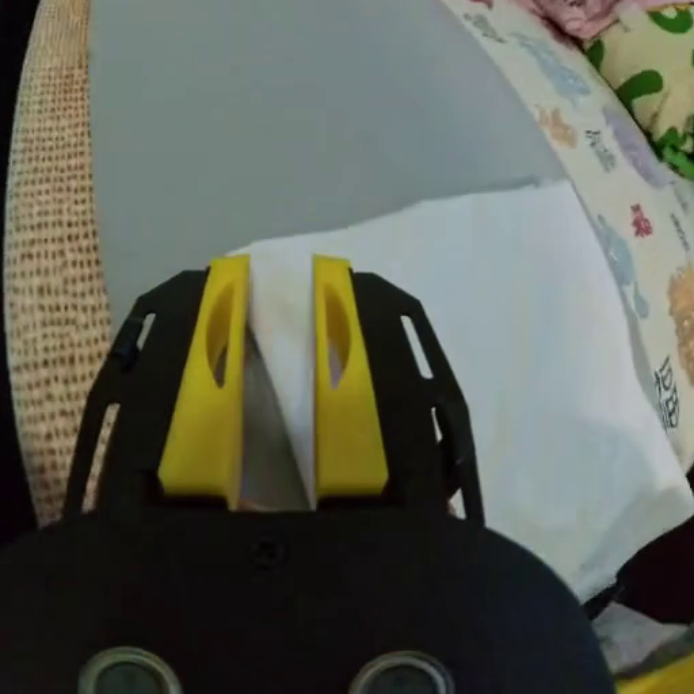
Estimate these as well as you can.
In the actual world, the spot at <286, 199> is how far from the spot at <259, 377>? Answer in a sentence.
I'd say 126 mm.
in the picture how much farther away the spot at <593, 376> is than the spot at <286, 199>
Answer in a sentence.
I'd say 92 mm.
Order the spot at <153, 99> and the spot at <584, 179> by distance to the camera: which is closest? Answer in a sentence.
Pretty sure it's the spot at <153, 99>.
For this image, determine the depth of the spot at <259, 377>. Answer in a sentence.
I'd estimate 225 mm.
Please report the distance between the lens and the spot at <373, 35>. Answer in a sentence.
The camera is 329 mm from the spot at <373, 35>.
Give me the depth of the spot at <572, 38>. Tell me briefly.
612 mm or so.
